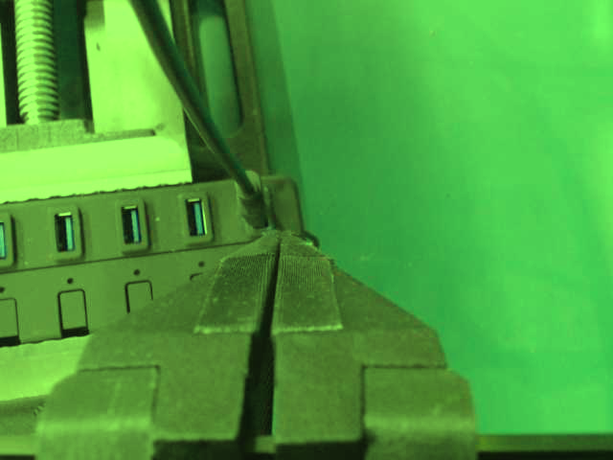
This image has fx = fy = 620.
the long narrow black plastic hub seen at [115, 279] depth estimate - 0.199 m.
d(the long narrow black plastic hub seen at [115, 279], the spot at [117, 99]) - 0.078 m.
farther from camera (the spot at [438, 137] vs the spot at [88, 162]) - The spot at [438, 137].
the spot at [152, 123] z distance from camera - 0.237 m.
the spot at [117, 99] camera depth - 0.238 m.
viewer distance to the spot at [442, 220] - 0.274 m.
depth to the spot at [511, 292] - 0.271 m.
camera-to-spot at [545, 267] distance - 0.274 m.
